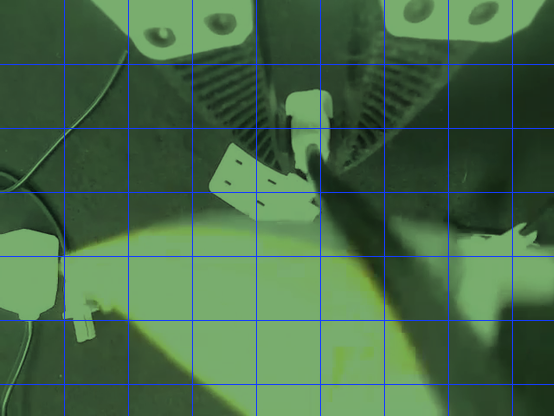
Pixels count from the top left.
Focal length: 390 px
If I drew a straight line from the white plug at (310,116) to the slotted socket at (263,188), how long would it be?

3.6 inches.

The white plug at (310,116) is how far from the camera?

4.9 inches.

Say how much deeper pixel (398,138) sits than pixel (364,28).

4.6 inches.

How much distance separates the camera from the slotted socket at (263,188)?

8.4 inches.

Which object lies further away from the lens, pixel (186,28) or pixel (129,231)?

Pixel (129,231).

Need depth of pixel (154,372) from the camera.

9.7 inches.

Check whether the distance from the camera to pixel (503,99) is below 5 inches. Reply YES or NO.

NO.

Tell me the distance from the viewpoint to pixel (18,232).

9.7 inches.

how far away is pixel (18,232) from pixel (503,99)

11.1 inches.

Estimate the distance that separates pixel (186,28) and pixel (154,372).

8.9 inches.

